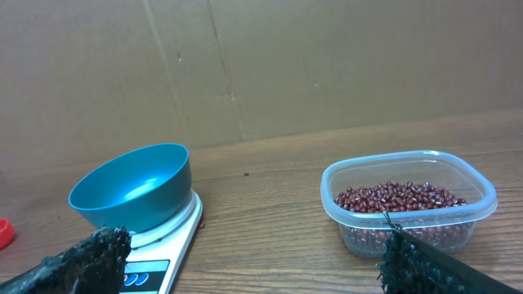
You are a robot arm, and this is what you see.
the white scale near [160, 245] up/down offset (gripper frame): 19.2cm down.
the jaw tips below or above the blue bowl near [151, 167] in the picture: Below.
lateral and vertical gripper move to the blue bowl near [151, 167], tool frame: 18.9cm left / 15.3cm down.
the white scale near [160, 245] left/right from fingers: 13.1cm left.
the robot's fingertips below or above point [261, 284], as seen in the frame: Above.
